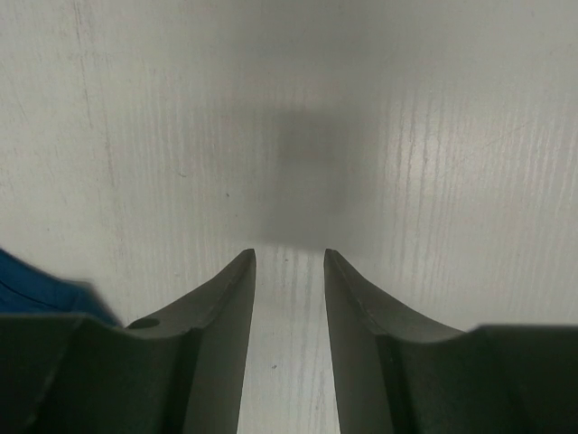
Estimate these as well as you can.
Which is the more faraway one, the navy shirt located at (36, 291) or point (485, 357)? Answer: Checking the navy shirt located at (36, 291) against point (485, 357), the farther from the camera turns out to be the navy shirt located at (36, 291).
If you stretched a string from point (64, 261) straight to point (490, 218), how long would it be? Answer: The vector from point (64, 261) to point (490, 218) has a length of 225 millimeters.
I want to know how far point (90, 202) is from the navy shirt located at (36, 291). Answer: The 3D distance between point (90, 202) and the navy shirt located at (36, 291) comes to 69 millimeters.
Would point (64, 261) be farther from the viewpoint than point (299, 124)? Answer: Yes
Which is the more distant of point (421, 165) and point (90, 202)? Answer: Comparing how far point (421, 165) and point (90, 202) are from the camera, the farther is point (90, 202).
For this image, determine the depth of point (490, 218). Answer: The distance from the camera to point (490, 218) comes out to 156 millimeters.
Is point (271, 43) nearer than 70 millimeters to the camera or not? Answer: No
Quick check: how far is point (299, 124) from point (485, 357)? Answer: The distance separating point (299, 124) and point (485, 357) is roughly 137 millimeters.
